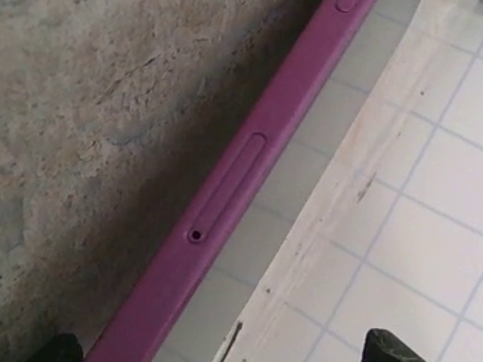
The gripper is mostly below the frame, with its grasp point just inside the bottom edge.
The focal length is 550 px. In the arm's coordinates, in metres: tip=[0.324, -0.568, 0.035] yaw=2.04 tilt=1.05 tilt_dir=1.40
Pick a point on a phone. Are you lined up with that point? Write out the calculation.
Phone: at (228, 210)
Going straight down, the gripper lands at: (115, 285)
Gap right in the picture ≈ 0.013 m
Gap up in the picture ≈ 0.026 m
Picture right, in the arm's axes = (cos(yaw), sin(yaw)) = (cos(2.04), sin(2.04)) = (-0.452, 0.892)
Picture up, in the arm's axes = (-sin(yaw), cos(yaw)) = (-0.892, -0.452)
Move = gap right * picture right + gap up * picture up = 0.013 * (-0.452, 0.892) + 0.026 * (-0.892, -0.452) = (-0.029, 0.000) m
Goal = tip + move = (0.324, -0.568) + (-0.029, 0.000) = (0.295, -0.568) m
Distance to move = sqrt((-0.029)^2 + 0.000^2) = 0.029 m
Lined up (within 0.02 m)? 0.029 >= 0.02, so no
